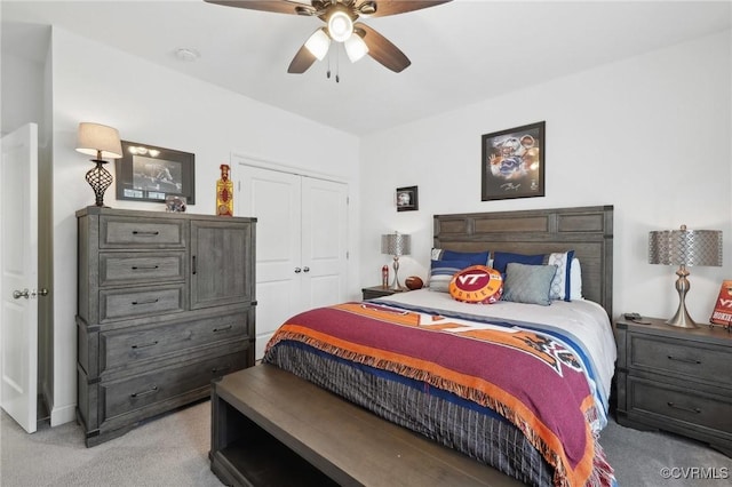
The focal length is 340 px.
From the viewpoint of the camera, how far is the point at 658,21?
225 centimetres

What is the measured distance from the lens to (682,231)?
2223mm

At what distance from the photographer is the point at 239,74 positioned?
2.99 metres

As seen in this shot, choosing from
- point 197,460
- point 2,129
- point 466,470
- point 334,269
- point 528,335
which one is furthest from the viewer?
point 334,269

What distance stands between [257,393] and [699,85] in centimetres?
364

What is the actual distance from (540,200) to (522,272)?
3.02 ft

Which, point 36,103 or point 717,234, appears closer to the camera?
point 717,234

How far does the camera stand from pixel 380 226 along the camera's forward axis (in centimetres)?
446

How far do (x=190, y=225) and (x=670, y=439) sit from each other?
3.58 meters

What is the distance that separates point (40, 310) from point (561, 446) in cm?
360

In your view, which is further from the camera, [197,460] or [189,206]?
[189,206]

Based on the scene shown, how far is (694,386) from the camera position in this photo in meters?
2.10

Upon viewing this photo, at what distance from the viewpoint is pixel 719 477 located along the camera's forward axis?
1810 mm

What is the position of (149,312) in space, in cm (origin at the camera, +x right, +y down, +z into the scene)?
(-150, 48, 232)

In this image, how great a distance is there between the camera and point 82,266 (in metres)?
2.23

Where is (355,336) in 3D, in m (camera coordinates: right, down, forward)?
(-0.06, 0.49, 1.76)

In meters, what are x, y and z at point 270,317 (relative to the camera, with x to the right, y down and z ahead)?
(-1.06, 0.82, 3.71)

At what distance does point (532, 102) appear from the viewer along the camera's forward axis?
3.20 metres

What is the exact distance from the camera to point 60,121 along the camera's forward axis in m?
2.34

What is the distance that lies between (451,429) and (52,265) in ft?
9.25

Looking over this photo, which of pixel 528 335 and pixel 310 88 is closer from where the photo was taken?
pixel 528 335

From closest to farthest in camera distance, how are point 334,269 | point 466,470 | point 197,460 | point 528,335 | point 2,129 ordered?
point 466,470 → point 528,335 → point 197,460 → point 2,129 → point 334,269

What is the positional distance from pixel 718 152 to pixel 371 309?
269 centimetres
